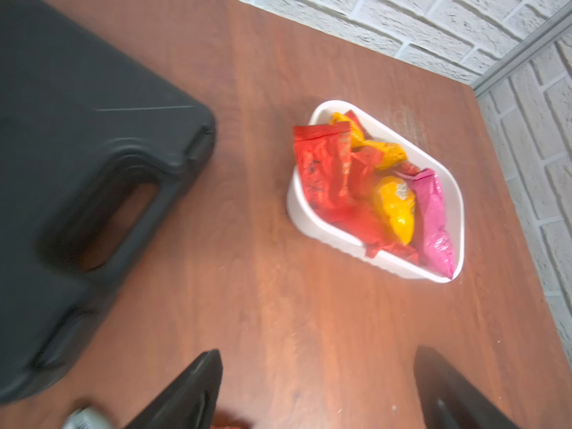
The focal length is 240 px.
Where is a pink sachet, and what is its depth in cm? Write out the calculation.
Pixel: (433, 245)
Edge pixels: (417, 173), (438, 273)
Apparent span = sqrt((438 - 417)^2 + (273 - 173)^2) = 102 px
True span ≈ 11.3 cm
Distance = focal length * true span / apparent span = 240 * 11.3 / 102 = 26.6 cm
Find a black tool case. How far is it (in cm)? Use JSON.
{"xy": [90, 128], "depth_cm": 17.8}
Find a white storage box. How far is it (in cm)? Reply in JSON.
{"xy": [311, 225], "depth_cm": 25.7}
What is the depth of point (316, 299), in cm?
28.6
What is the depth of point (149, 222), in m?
0.193
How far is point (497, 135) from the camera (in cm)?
62.9
